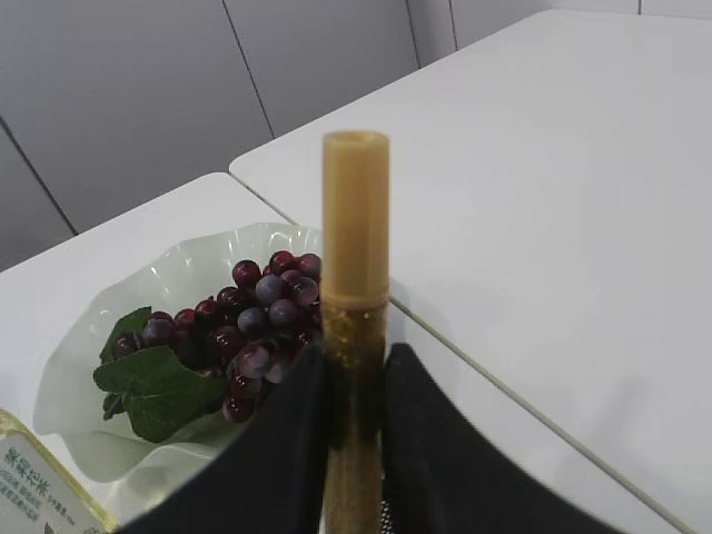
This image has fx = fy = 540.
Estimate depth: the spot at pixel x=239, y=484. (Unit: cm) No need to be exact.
The spot at pixel x=239, y=484 sits about 7 cm away.
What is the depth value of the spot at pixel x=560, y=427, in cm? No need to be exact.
Maybe 30 cm.
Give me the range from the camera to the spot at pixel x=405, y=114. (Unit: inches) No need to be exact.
Depth: 28 in.
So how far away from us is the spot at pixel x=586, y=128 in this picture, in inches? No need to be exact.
22 in, roughly.
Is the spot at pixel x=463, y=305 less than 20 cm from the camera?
No.
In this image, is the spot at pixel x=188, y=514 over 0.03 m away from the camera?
Yes.
